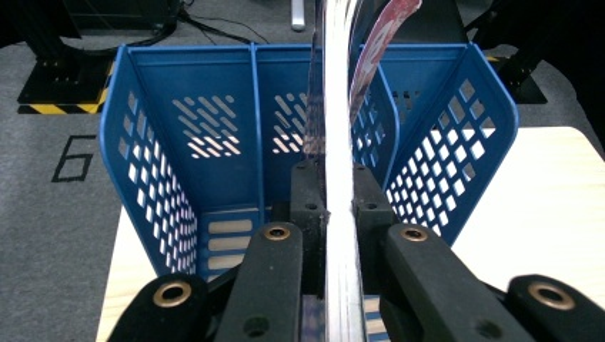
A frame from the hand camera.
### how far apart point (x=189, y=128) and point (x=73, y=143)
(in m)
1.207 meters

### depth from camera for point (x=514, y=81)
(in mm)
1501 millimeters

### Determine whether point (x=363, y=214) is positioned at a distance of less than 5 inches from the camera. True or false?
true

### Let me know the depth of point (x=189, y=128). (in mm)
280 millimeters

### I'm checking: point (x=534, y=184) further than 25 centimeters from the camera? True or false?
true

